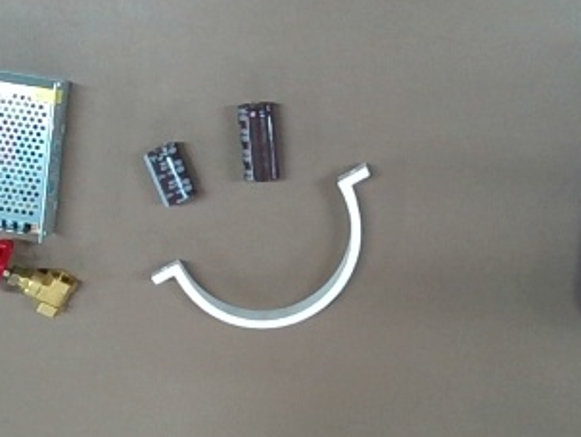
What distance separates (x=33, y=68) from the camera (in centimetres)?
59.8

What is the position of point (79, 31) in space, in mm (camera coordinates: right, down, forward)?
(-170, -151, 593)

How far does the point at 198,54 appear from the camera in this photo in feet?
1.959

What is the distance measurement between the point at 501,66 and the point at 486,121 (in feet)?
0.149

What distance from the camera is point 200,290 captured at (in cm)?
62.1

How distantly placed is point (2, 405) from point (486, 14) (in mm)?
534

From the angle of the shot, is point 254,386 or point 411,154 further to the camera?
point 254,386

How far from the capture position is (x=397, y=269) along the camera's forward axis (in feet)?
2.084

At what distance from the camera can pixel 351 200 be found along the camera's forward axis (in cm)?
59.6

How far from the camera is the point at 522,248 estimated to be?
2.072 ft

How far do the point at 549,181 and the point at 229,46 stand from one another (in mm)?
285

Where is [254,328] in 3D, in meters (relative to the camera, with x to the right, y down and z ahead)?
(-0.031, 0.092, 0.624)

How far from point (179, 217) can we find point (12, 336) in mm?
185

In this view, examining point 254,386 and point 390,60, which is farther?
point 254,386

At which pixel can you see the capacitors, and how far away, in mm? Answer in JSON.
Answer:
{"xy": [259, 137], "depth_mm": 592}

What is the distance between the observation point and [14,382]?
65.6 centimetres

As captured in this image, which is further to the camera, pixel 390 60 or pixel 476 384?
pixel 476 384

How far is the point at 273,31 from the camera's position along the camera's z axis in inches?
23.37
